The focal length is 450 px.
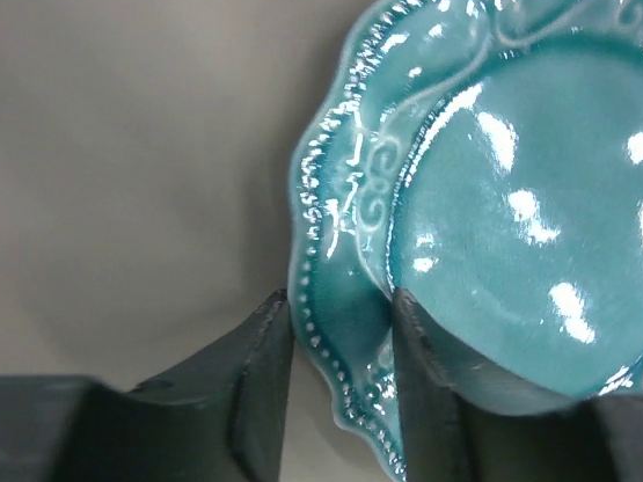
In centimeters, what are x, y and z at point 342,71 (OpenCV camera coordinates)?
(0.6, -4.6, 12.2)

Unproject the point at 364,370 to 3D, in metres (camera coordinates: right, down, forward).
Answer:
(0.013, 0.039, 0.137)

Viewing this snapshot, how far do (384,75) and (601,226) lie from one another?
9.8 centimetres

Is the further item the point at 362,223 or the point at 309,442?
the point at 309,442

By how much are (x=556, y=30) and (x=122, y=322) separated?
0.16 metres

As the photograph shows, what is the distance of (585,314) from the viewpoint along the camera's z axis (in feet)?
0.53

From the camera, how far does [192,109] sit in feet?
0.45

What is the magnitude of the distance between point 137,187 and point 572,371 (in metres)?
0.17

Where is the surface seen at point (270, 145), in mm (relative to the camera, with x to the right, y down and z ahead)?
(-16, -30, 143)

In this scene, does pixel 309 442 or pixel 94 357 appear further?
pixel 309 442

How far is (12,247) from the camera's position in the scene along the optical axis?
5.22 inches

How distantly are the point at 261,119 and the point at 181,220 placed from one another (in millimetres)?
40

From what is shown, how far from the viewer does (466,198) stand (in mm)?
146

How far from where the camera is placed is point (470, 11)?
0.13m

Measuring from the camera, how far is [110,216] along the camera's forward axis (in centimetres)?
13.7

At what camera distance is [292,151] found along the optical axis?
145mm

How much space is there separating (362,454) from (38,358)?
115mm

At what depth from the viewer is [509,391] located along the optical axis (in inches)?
2.80

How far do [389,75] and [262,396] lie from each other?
0.300 ft

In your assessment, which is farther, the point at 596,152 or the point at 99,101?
the point at 596,152

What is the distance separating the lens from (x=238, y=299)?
0.15 m
